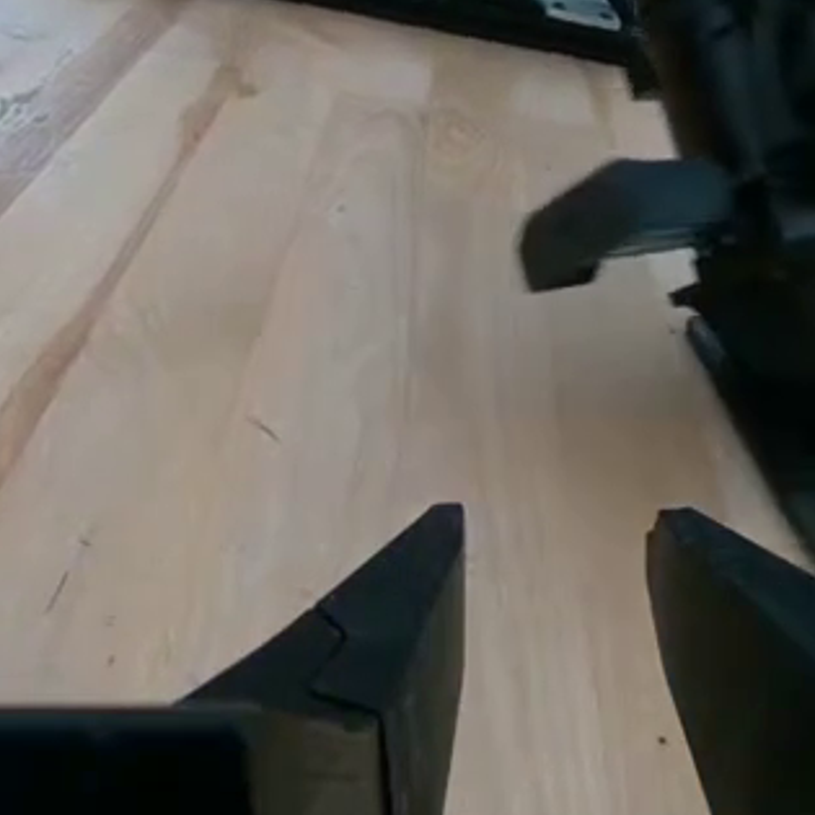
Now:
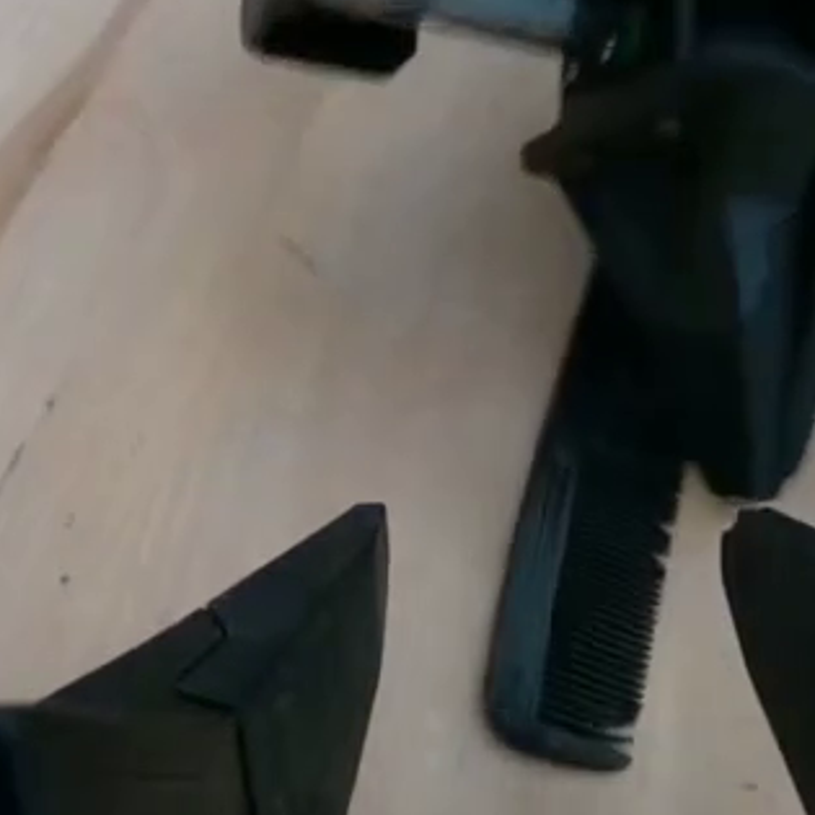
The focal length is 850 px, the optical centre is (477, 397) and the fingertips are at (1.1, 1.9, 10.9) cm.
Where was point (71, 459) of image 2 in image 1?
[106, 578]
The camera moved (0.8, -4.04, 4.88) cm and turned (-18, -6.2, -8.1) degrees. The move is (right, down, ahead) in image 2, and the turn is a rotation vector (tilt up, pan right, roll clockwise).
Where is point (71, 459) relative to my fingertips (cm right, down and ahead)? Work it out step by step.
Match in image 1: (106, 578)
Lens distortion: small
Without the rotation = (106, 578) rotated by (18, 6.2, 8.1) degrees = (212, 262)
Parallax in y = 262 − 459 = -197 px
Pixels from centre = 262 − 397 = -135 px
Depth = (focal length × move down − pixels from centre × move ahead) / parallax = (850 × (-4.04) − (-135) × 4.88) / (-197) = (-3434 − (-658.8)) / (-197) = -2775.2 / (-197) = 14.1 cm
Right of the camera = (x − centre x) × depth / focal length = (71 − 477) × 14.1 / 850 = -6.7 cm
Down from the camera = (y − centre y) × depth / focal length = (459 − 397) × 14.1 / 850 = 1.0 cm
Offset = (right, down, depth) − fingertips = (-6.7, 1.0, 14.1) − (1.1, 1.9, 10.9) = (-7.8, -0.9, 3.2) cm
Would the fingertips close on that exact spot? no
